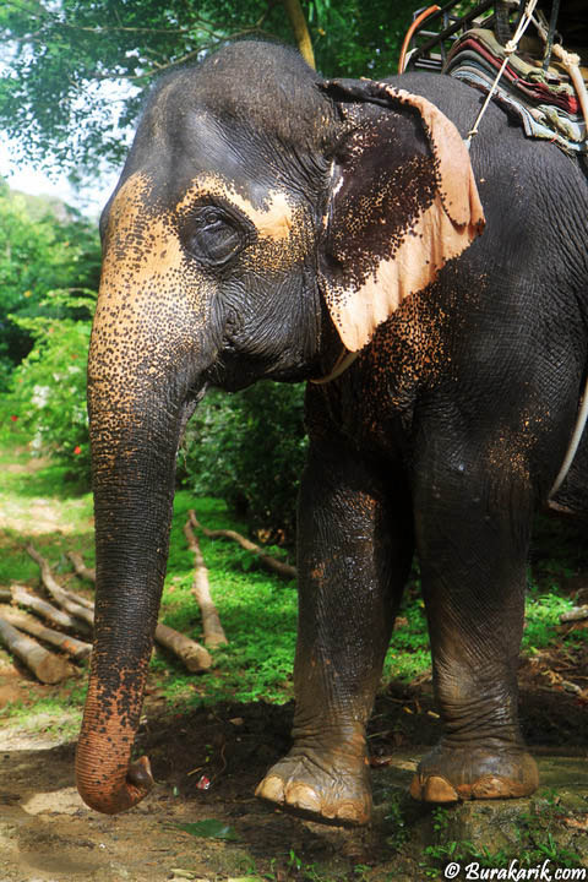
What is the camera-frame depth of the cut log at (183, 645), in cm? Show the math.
Opposite edges: (155, 630), (211, 668)
Real size across the view ≈ 39.1 cm
Size in pixels = √((211 − 155)² + (668 − 630)²) = 68 px
Focal length ≈ 960 px
Distance = focal length × real size ÷ size in pixels = 960 × 39.1 ÷ 68 = 552.0 cm
